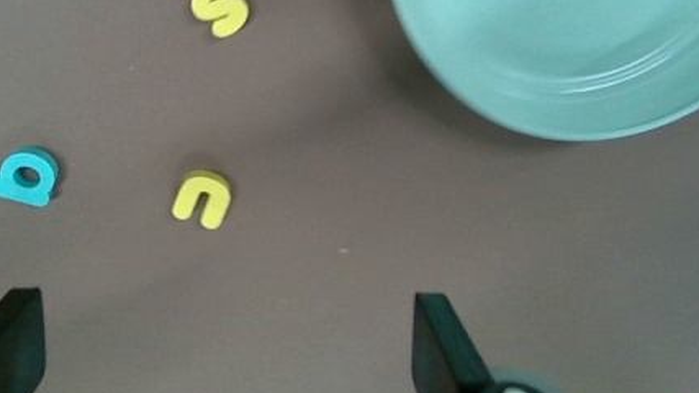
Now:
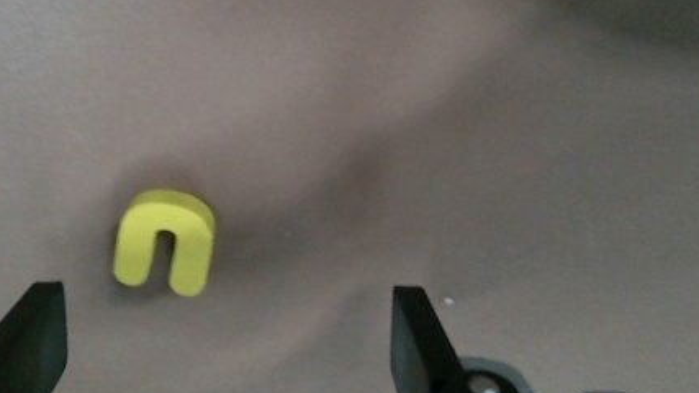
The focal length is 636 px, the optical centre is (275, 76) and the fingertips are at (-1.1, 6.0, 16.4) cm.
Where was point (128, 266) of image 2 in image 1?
[181, 208]
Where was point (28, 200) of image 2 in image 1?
[131, 165]
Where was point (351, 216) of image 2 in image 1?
[302, 195]
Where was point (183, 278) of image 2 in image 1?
[209, 218]
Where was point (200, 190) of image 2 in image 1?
[226, 173]
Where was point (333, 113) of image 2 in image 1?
[302, 142]
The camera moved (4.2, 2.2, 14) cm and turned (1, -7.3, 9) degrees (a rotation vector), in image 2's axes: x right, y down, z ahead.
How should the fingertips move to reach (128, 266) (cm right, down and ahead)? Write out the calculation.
Match in image 1: (181, 208)
Lens distortion: small
Corrected for the turn = (181, 208) rotated by (-1, 7.3, -9) degrees = (285, 225)
Shift in x = 285 − 128 = 157 px
Pixels from centre = 285 − 275 = 10 px
Depth = (focal length × move right − pixels from centre × move ahead) / shift = (636 × 4.2 − 10 × 14) / 157 = (2671.2 − 140) / 157 = 2531.2 / 157 = 16.1 cm
Right of the camera = (x − centre x) × depth / focal length = (128 − 275) × 16.1 / 636 = -3.7 cm
Down from the camera = (y − centre y) × depth / focal length = (266 − 76) × 16.1 / 636 = 4.8 cm
Offset = (right, down, depth) − fingertips = (-3.7, 4.8, 16.1) − (-1.1, 6.0, 16.4) = (-2.6, -1.2, -0.3) cm
Would closing now pinch that exact spot? maybe
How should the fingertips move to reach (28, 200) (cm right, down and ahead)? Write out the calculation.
Match in image 1: (131, 165)
Lens distortion: small
Corrected for the turn = (131, 165) rotated by (-1, 7.3, -9) degrees = (230, 189)
Shift in x = 230 − 28 = 202 px
Pixels from centre = 230 − 275 = -45 px
Depth = (focal length × move right − pixels from centre × move ahead) / shift = (636 × 4.2 − (-45) × 14) / 202 = (2671.2 − (-630)) / 202 = 3301.2 / 202 = 16.3 cm
Right of the camera = (x − centre x) × depth / focal length = (28 − 275) × 16.3 / 636 = -6.3 cm
Down from the camera = (y − centre y) × depth / focal length = (200 − 76) × 16.3 / 636 = 3.2 cm
Offset = (right, down, depth) − fingertips = (-6.3, 3.2, 16.3) − (-1.1, 6.0, 16.4) = (-5.2, -2.8, -0.1) cm
Would closing now pinch that exact spot? no
